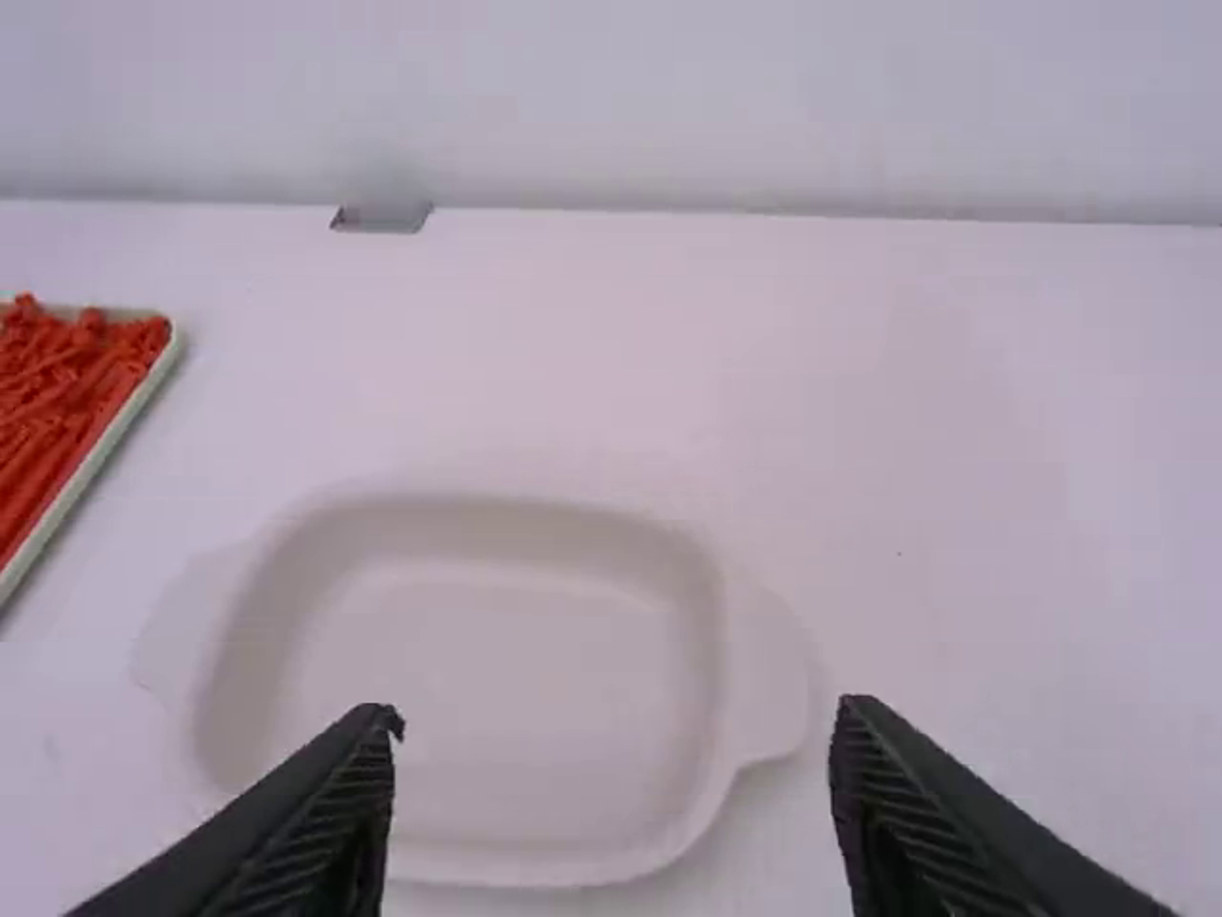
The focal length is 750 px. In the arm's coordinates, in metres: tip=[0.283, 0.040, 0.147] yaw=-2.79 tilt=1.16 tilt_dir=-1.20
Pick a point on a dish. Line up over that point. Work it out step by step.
Dish: pixel (480, 633)
Spot straight below the gripper: below the image
Error right in the image ~ -0.065 m
Error up in the image ~ 0.114 m
Image right, in the arm's axes = (cos(yaw), sin(yaw)) = (cos(-2.79), sin(-2.79)) = (-0.939, -0.344)
Image up, in the arm's axes = (-sin(yaw), cos(yaw)) = (0.344, -0.939)
Move = error right * image right + error up * image up = -0.065 * (-0.939, -0.344) + 0.114 * (0.344, -0.939) = (0.100, -0.085) m
New position = tip + move = (0.283, 0.040) + (0.100, -0.085) = (0.383, -0.045) m
Distance to move = sqrt(0.100**2 + (-0.085)**2) = 0.131 m
Lined up already (within 0.02 m)? 0.131 >= 0.02, so no
